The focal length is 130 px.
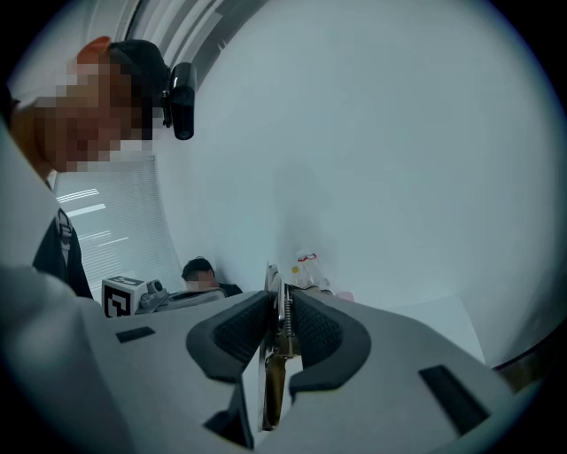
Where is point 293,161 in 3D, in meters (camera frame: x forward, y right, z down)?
(0.376, 0.031, -0.188)

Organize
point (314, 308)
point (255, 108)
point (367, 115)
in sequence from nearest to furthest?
1. point (314, 308)
2. point (367, 115)
3. point (255, 108)

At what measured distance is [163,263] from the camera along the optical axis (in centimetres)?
85.9

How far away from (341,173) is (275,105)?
0.283 metres

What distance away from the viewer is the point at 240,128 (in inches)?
16.22

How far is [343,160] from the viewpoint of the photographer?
0.314 metres

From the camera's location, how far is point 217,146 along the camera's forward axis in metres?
0.496

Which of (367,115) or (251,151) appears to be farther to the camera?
(251,151)

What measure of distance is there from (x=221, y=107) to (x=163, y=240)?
1.085 meters

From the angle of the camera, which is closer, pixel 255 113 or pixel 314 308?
pixel 314 308

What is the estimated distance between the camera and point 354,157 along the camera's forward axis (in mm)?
300

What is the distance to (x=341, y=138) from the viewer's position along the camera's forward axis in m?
0.294

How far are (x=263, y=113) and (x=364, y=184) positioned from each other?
37.1 cm

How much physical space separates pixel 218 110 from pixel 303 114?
371 millimetres

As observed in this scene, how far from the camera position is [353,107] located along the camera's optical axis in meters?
0.241

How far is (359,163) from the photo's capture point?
300mm

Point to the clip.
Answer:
(275, 355)

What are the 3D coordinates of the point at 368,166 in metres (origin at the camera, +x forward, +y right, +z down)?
(0.291, 0.217, -0.150)
